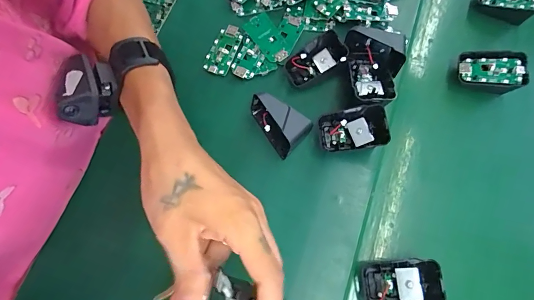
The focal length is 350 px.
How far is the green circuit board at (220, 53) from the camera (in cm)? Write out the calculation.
Opposite edges: (236, 26), (212, 74)
Physical size ≈ 6.4 cm
Size in the image = √((236 − 212)² + (74 − 26)²) = 54 px
Depth = focal length × physical size ÷ size in the image = 350 × 6.4 ÷ 54 = 41.5 cm
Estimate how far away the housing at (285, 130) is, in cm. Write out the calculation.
Opposite edges: (253, 94), (302, 139)
Physical size ≈ 7.1 cm
Size in the image = √((302 − 253)² + (139 − 94)²) = 67 px
Depth = focal length × physical size ÷ size in the image = 350 × 7.1 ÷ 67 = 37.1 cm
